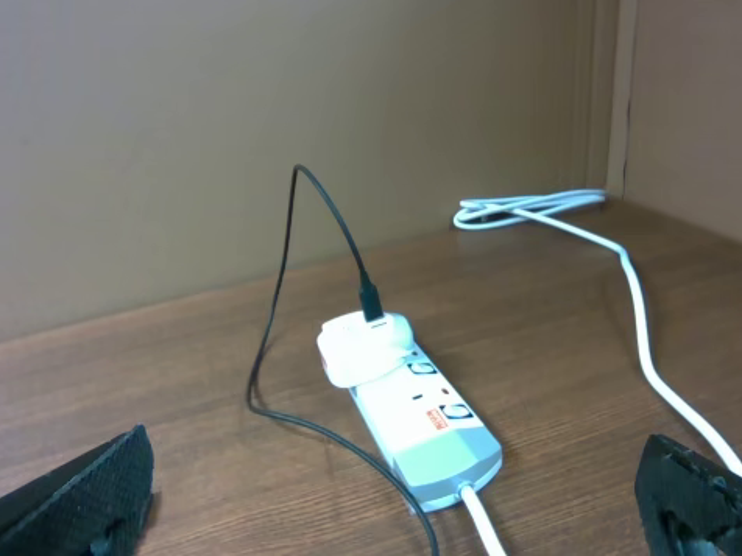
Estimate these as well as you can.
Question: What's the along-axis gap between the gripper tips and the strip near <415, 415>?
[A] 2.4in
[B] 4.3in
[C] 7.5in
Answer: C

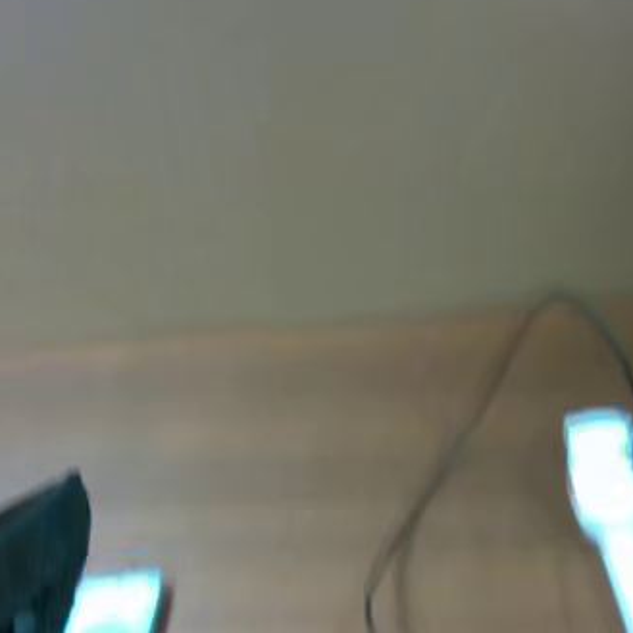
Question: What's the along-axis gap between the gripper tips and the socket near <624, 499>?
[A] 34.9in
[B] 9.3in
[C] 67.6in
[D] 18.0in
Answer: B

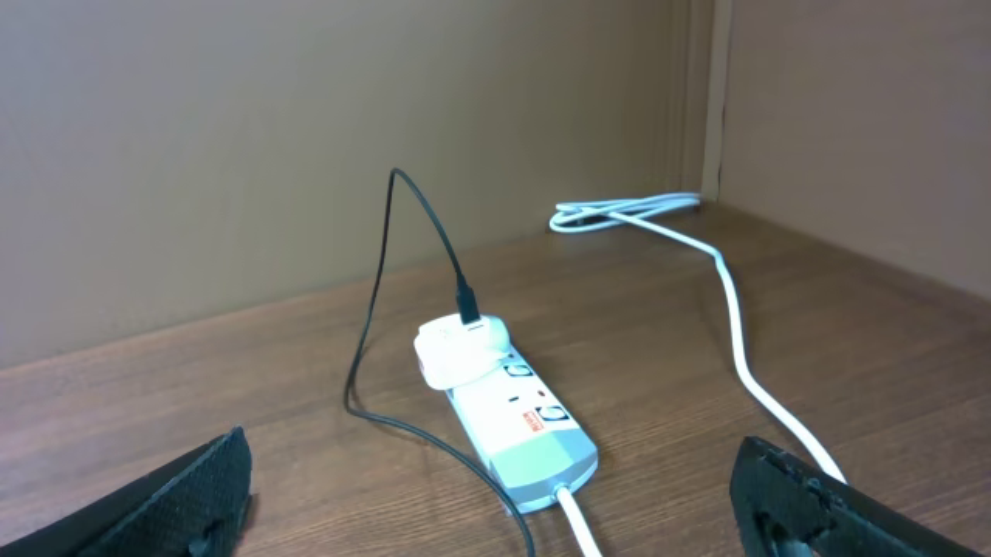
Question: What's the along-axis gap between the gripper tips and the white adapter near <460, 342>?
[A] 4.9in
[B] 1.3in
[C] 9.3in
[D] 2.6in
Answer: C

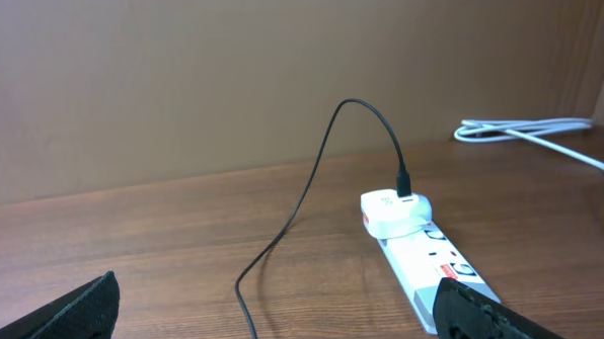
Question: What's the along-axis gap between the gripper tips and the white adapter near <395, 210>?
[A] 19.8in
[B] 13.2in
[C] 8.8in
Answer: C

